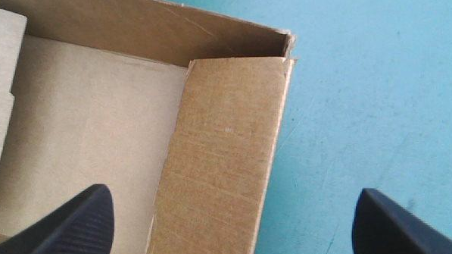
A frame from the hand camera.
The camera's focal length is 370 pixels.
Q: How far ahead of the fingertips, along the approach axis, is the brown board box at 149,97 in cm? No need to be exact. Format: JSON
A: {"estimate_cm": 21}
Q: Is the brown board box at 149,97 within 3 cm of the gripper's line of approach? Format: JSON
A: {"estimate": false}
